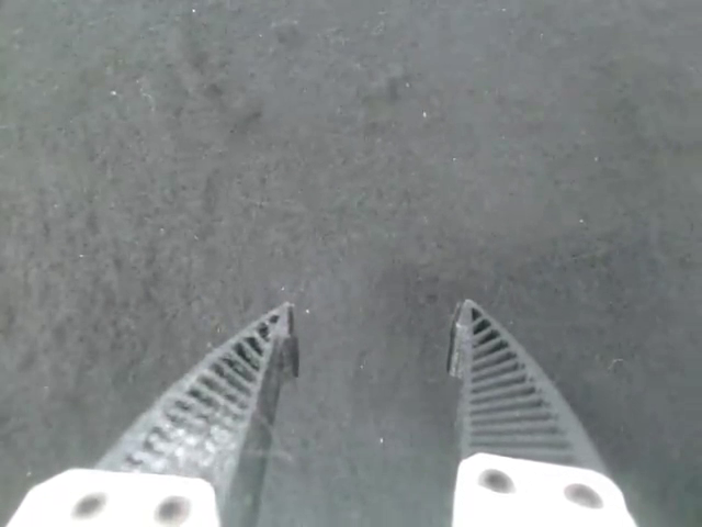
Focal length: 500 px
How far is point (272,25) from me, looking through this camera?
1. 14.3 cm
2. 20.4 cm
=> 2.
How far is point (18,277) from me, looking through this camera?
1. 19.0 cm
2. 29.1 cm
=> 1.
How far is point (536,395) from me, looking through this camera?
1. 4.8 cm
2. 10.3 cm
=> 2.
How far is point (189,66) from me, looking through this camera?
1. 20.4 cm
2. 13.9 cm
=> 1.
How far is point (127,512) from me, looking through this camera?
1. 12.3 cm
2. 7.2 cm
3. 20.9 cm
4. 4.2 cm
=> 2.
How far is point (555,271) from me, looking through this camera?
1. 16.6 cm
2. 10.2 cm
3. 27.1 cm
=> 1.
